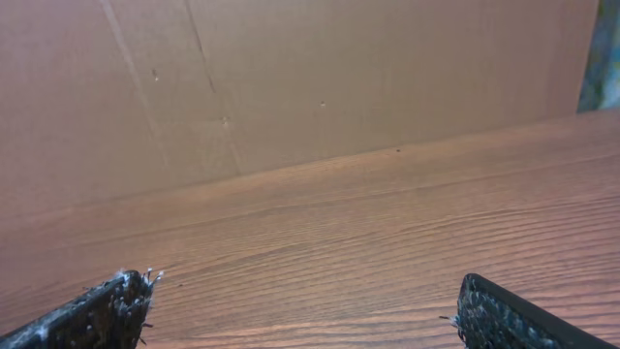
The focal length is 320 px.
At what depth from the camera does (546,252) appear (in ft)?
1.048

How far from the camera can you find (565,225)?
1.138 ft

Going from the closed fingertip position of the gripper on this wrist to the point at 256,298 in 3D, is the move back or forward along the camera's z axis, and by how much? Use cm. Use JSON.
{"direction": "forward", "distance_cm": 25.0}

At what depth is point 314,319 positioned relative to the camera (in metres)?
0.305

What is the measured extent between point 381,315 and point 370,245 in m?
0.101

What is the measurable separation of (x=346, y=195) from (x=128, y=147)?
0.455 metres

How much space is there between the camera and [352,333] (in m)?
0.283

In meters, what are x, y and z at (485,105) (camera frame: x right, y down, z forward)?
(0.339, -0.128, 0.593)

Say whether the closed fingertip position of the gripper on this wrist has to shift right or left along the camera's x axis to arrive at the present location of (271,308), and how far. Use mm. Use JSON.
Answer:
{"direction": "left", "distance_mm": 37}

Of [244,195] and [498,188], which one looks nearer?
[498,188]

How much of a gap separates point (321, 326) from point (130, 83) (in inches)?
21.43

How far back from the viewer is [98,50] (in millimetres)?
558

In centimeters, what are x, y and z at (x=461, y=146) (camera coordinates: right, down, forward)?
(28.2, -4.7, 57.1)

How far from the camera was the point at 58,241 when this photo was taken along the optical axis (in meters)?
0.554

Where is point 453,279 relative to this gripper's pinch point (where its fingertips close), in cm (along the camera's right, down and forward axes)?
(14.7, 7.2, 21.8)

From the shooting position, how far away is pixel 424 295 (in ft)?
0.997

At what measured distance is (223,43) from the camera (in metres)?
0.552

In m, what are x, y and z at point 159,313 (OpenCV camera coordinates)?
(-0.167, 0.159, 0.351)

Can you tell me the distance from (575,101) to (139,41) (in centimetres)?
81.2

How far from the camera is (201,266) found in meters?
0.412

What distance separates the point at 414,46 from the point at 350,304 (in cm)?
45.1

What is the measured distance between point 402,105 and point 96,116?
23.32 inches

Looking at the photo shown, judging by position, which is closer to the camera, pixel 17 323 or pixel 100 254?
pixel 17 323

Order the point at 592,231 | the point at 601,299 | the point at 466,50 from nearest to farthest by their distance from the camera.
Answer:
the point at 601,299 < the point at 592,231 < the point at 466,50

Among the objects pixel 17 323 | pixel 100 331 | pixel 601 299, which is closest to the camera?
pixel 100 331

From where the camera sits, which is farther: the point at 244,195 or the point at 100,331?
the point at 244,195

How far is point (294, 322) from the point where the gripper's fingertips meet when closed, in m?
0.239
